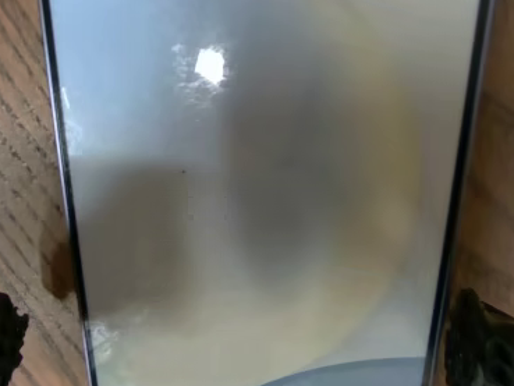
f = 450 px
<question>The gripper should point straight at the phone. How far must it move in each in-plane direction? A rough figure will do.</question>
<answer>Right by 1cm and up by 6cm.</answer>
